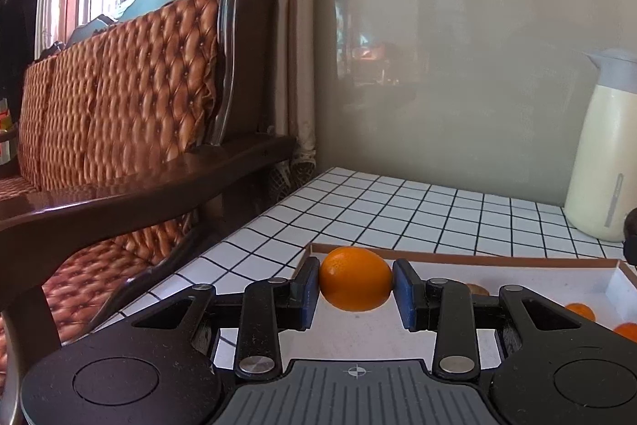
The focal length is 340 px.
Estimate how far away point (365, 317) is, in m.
0.288
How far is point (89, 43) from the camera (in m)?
0.716
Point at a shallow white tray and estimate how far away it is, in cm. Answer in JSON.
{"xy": [624, 282], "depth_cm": 26.3}
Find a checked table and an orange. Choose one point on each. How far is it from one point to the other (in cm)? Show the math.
Checked table: at (403, 207), depth ≈ 51.1 cm
Orange: at (356, 278), depth ≈ 13.6 cm
Gap in the image plane ≈ 7.1 cm
Depth gap = 51.1 - 13.6 = 37.5 cm
Distance = √(gap in the image plane² + depth gap²) = √(7.1² + 37.5²) = 38.2 cm
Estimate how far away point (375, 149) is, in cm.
67.1
